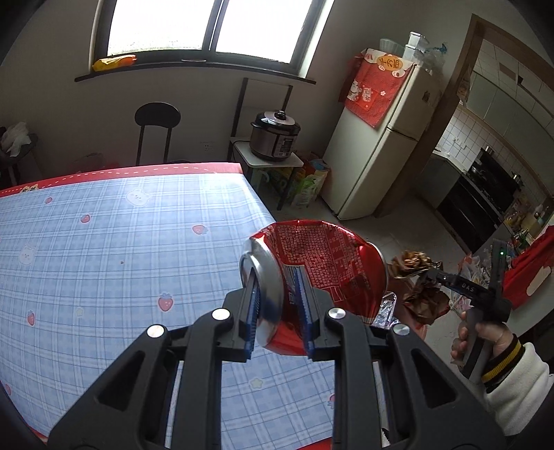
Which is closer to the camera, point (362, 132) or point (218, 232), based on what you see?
point (218, 232)

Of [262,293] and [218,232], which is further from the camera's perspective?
[218,232]

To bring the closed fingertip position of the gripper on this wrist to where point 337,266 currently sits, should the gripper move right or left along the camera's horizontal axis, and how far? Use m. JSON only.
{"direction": "right", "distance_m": 0.040}

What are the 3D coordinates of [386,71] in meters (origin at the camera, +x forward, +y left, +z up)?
(1.009, -0.723, 0.993)

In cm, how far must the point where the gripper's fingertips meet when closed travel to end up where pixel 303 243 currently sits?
2.8

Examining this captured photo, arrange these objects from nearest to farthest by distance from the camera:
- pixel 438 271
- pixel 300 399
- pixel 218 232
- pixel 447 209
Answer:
pixel 300 399 < pixel 438 271 < pixel 218 232 < pixel 447 209

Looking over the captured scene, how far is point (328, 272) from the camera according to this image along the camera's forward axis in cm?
13.1

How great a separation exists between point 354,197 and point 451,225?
6.819ft

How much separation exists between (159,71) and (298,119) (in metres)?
1.067

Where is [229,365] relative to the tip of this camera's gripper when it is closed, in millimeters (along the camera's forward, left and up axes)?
(109, 64, -161)

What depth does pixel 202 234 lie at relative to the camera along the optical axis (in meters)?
0.385

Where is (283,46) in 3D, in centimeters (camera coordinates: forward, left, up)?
(115.2, -4.6, 126.1)

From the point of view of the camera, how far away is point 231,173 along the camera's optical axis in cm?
54.1

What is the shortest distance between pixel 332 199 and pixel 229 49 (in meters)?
1.396

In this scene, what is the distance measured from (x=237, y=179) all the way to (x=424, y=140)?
1.634 m

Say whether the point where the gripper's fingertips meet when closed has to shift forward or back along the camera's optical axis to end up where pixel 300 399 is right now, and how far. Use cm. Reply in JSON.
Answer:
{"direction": "forward", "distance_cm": 8.7}

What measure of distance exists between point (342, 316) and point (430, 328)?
5.945 feet

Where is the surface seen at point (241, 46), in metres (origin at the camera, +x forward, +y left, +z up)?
(1.040, 0.233, 1.150)

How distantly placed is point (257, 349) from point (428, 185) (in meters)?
3.292

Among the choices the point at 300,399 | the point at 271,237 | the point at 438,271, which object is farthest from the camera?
the point at 438,271

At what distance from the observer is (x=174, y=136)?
1.174 metres

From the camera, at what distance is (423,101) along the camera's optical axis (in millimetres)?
1017

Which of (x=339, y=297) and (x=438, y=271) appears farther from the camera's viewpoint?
(x=438, y=271)

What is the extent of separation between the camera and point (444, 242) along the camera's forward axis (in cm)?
210.2

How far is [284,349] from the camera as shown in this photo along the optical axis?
106 millimetres

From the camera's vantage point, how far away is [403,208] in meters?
2.278

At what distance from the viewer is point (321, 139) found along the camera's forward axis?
1742 millimetres
